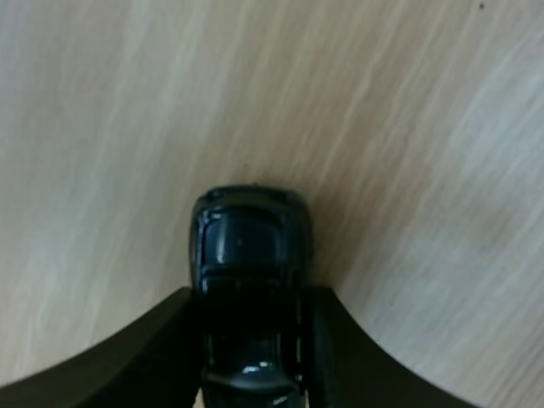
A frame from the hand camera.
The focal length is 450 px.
**What's the distance between the surface at (x=21, y=89) and the surface at (x=385, y=95)? I need it in inches. Answer in a sentence.**
The estimated distance from the surface at (x=385, y=95) to the surface at (x=21, y=89) is 3.4 inches.

**Give the depth of the surface at (x=341, y=23) relative to the camera. I need it in inches. Answer in a sentence.**
The camera is separated from the surface at (x=341, y=23) by 3.7 inches.

**Depth of the surface at (x=175, y=274) from the viewer? I need it in inches. Answer in a sentence.**
The image puts the surface at (x=175, y=274) at a depth of 4.9 inches.

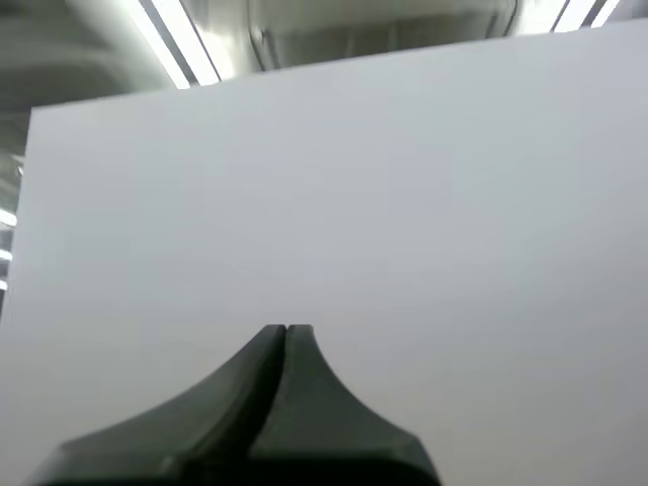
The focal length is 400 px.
**What's the distance between the surface at (x=604, y=424) and the surface at (x=618, y=204)? I need it in inches. Answer in a sentence.**
The estimated distance from the surface at (x=618, y=204) to the surface at (x=604, y=424) is 9.9 inches.

**Give the depth of the surface at (x=39, y=192) relative to the camera. I need it in inches. Answer in a sentence.**
The camera is separated from the surface at (x=39, y=192) by 22.5 inches.

**Depth of the surface at (x=604, y=424) from the viewer? I need it in inches. Answer in a sentence.**
The image puts the surface at (x=604, y=424) at a depth of 15.6 inches.

